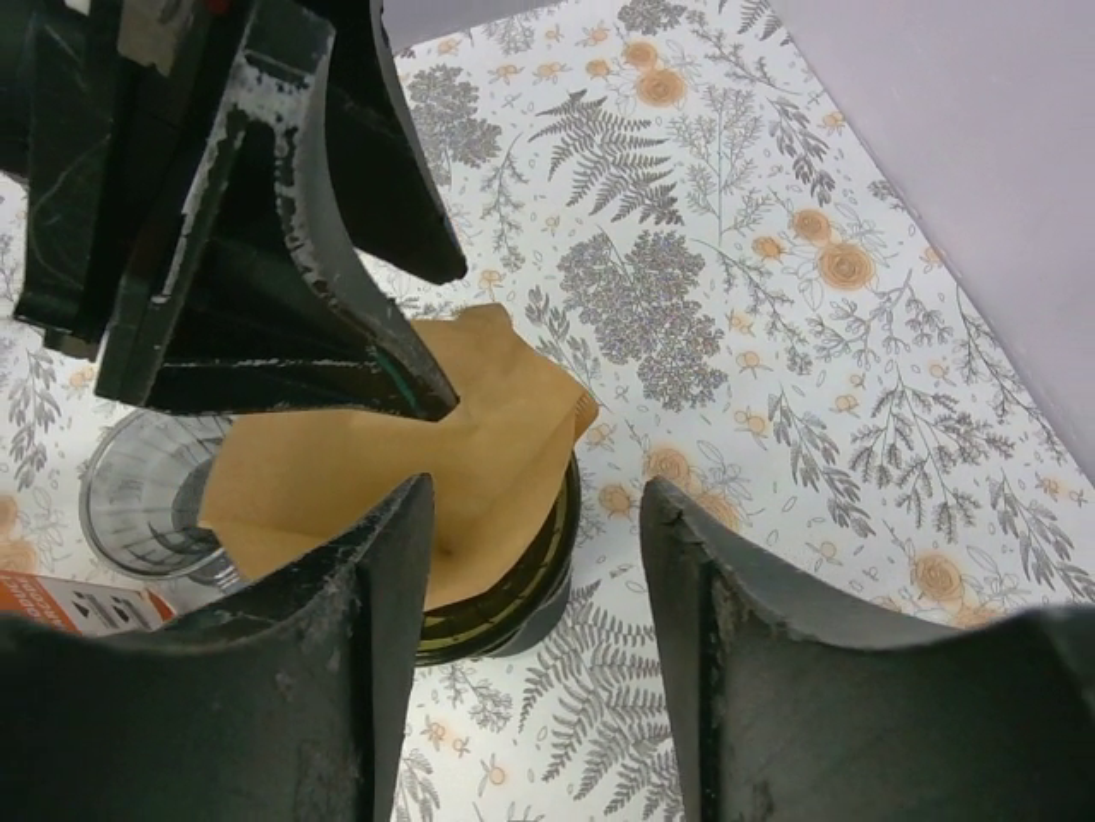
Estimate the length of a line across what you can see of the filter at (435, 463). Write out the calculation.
Real size: about 11.6 cm
Edges: (239, 570), (580, 384)
Size in the image = sqrt((580 - 239)^2 + (570 - 384)^2) = 388 px
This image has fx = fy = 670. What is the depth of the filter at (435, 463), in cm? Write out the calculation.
Depth = focal length * real size / size in the image = 670 * 11.6 / 388 = 20.0 cm
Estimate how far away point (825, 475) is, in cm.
42.7
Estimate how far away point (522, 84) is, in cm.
56.3
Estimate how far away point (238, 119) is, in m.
0.09
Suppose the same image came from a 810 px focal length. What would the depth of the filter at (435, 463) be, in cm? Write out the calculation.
Depth = focal length * real size / size in the image = 810 * 11.6 / 388 = 24.2 cm
